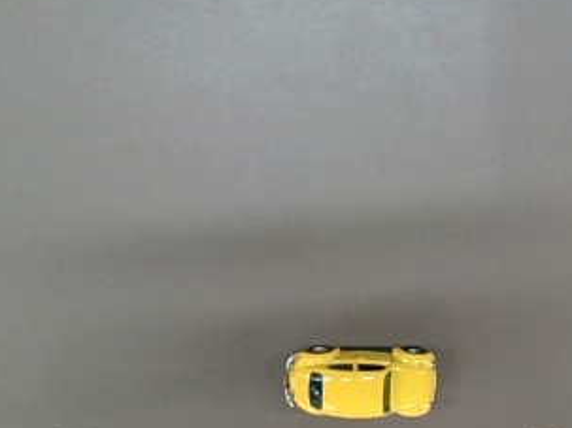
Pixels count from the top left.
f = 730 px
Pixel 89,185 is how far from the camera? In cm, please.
53.4 cm.
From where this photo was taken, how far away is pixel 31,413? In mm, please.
562 mm.
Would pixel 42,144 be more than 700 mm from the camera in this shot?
No.
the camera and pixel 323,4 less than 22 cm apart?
No.
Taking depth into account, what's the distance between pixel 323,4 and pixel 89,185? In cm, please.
20.9 cm.
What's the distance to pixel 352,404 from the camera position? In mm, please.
508 mm.
